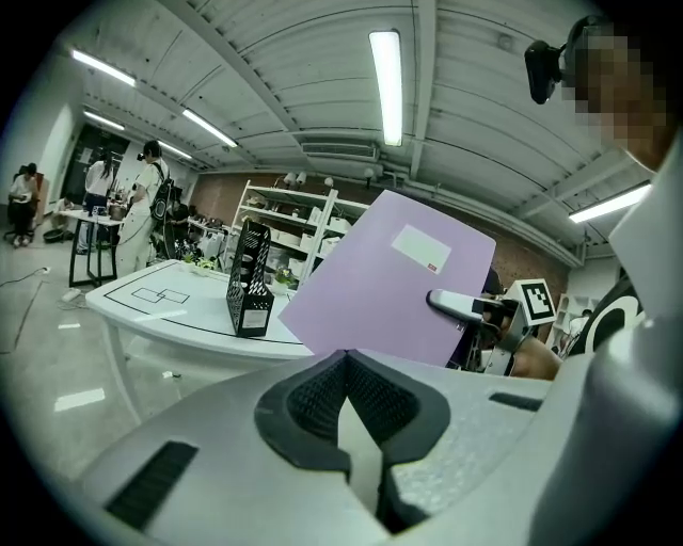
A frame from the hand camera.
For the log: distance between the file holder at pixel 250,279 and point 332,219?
about 1.93 metres
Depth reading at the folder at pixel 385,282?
about 0.25 metres
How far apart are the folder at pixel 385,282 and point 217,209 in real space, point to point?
about 5.87 metres
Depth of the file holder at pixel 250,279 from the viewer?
about 0.58 metres
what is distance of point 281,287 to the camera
about 0.81 metres
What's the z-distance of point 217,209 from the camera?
about 4.10 metres
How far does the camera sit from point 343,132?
about 1.93 metres
